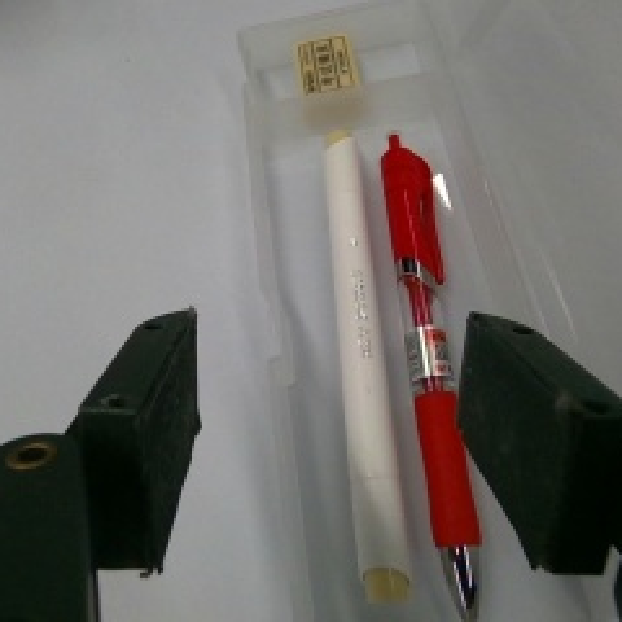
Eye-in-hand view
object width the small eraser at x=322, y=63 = 2.0 cm
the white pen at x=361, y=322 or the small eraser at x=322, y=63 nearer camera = The white pen
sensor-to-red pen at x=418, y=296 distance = 16.6 cm
